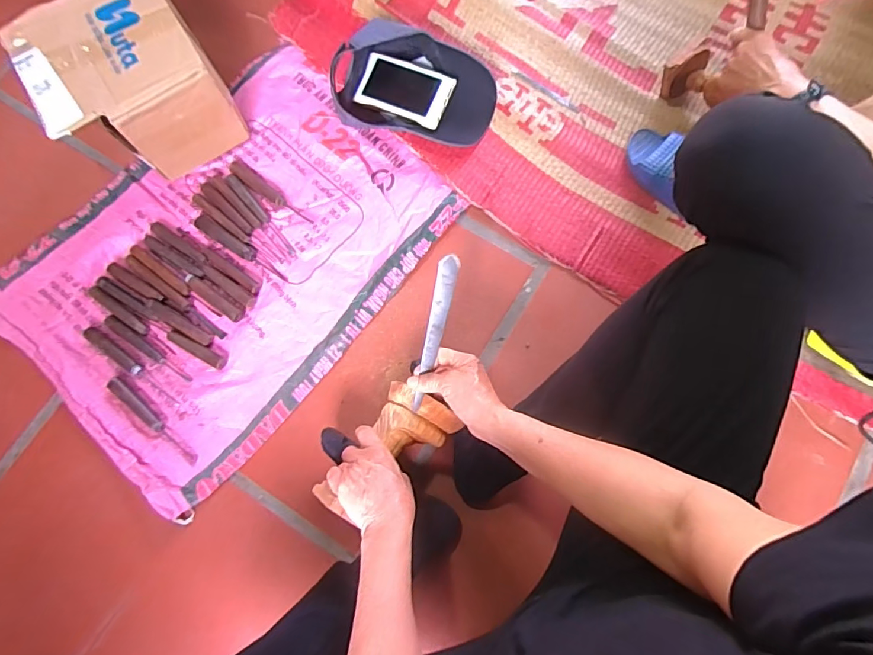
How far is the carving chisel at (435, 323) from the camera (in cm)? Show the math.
Opposite edges: (451, 254), (416, 411)
Real size: about 18.8 cm
Apparent size = sqrt((451 - 416)^2 + (411 - 254)^2) = 161 px
Focal length: about 470 px
Depth = focal length * real size / apparent size = 470 * 18.8 / 161 = 54.9 cm
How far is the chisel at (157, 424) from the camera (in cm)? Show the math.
Opposite edges: (112, 378), (196, 461)
Real size: about 17.4 cm
Apparent size = sqrt((196 - 112)^2 + (461 - 378)^2) = 118 px
Depth = focal length * real size / apparent size = 470 * 17.4 / 118 = 69.3 cm
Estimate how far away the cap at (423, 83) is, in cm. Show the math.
Opposite edges: (330, 65), (497, 97)
Real size: about 27.8 cm
Apparent size = sqrt((497 - 330)^2 + (97 - 65)^2) = 170 px
Depth = focal length * real size / apparent size = 470 * 27.8 / 170 = 76.9 cm
